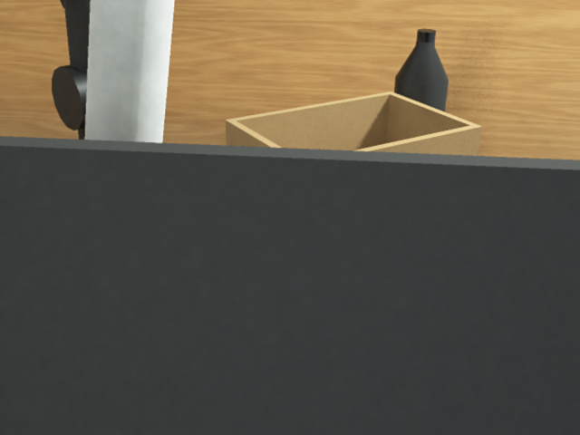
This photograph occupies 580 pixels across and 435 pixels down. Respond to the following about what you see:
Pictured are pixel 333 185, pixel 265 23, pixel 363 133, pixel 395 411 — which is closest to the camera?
pixel 333 185

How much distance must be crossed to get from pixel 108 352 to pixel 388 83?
3.547 ft

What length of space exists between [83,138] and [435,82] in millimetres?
600

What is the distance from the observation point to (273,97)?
1563 mm

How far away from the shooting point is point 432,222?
0.52m

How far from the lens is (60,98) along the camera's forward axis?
120.2 cm

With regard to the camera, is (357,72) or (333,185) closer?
(333,185)

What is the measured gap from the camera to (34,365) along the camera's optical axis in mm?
609

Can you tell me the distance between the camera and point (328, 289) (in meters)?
0.56

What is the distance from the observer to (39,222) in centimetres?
54.7

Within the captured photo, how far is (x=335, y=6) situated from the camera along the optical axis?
57.84 inches

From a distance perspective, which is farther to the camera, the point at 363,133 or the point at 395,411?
the point at 363,133

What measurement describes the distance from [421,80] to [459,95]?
425 mm

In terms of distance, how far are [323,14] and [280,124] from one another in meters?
0.53

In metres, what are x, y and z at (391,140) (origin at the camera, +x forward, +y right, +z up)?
(1.155, 0.165, 0.125)

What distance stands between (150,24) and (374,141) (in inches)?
22.82

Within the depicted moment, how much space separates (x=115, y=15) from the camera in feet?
2.06

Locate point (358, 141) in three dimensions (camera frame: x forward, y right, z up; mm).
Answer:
(1134, 110, 121)

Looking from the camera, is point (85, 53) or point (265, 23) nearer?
point (85, 53)

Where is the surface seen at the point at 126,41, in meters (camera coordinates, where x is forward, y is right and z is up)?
(0.637, -0.147, 0.159)

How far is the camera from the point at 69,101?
3.870 ft

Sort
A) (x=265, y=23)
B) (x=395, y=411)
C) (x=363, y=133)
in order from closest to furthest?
1. (x=395, y=411)
2. (x=363, y=133)
3. (x=265, y=23)

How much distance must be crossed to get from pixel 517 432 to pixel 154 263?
1.107ft
